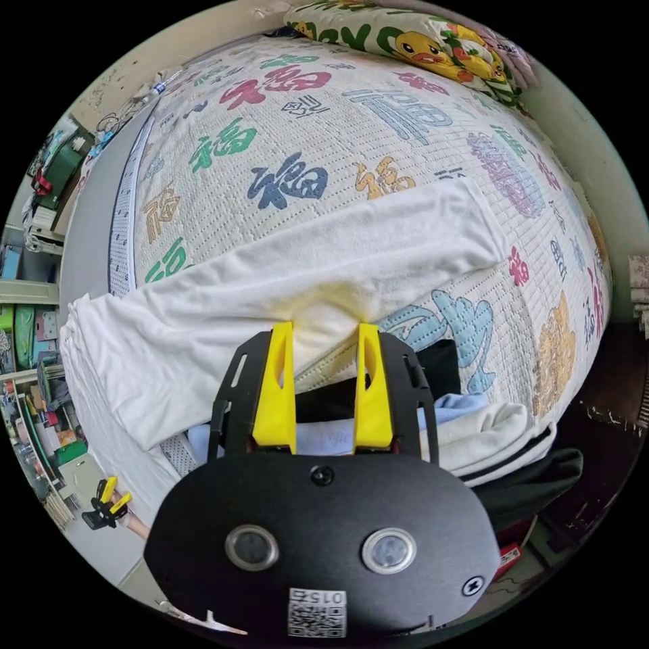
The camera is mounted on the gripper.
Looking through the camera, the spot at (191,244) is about 18.0 cm away.
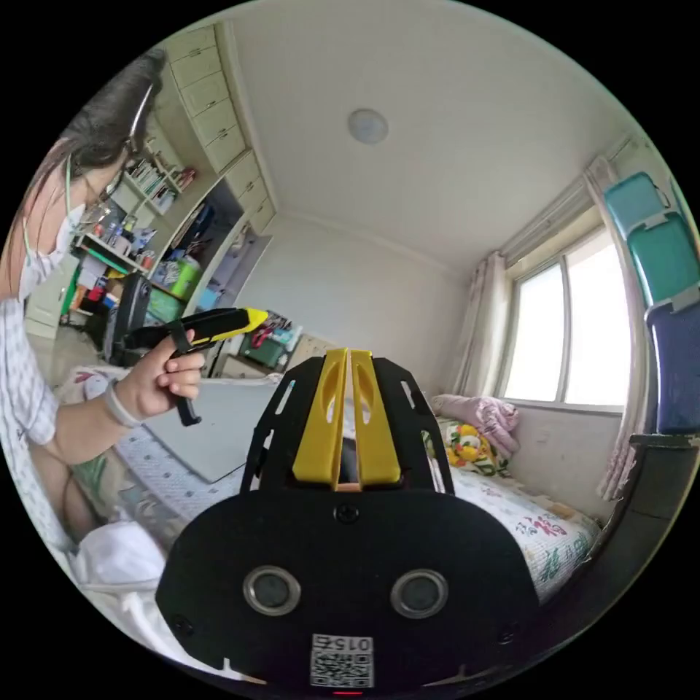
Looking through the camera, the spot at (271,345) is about 222.5 cm away.
